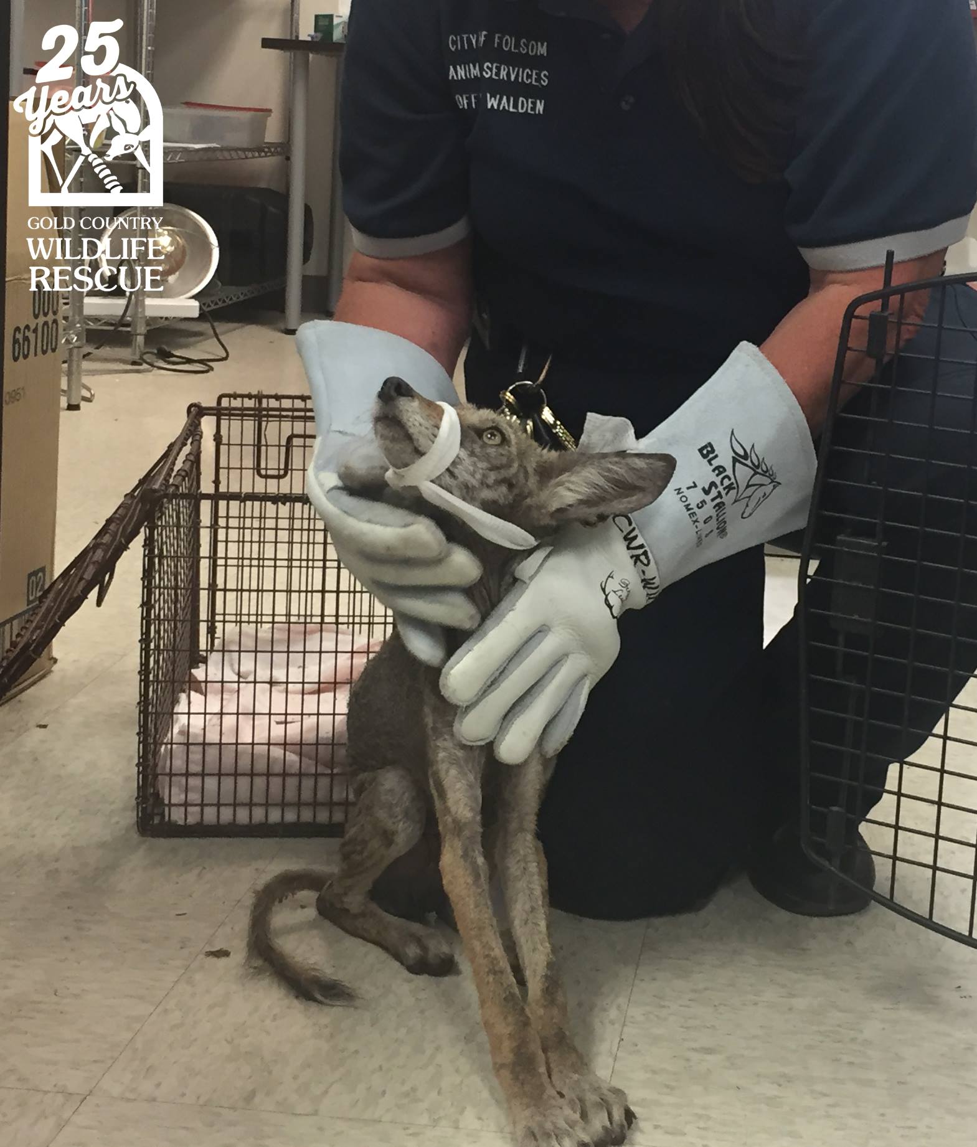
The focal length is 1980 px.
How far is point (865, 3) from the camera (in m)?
1.604
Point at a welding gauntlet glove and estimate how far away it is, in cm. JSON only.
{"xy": [634, 556], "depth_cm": 157.8}
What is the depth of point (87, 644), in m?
2.336
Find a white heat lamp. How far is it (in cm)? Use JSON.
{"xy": [170, 241], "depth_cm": 422.9}
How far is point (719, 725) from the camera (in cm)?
183.2
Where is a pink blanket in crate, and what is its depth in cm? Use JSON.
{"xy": [263, 728], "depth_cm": 200.1}
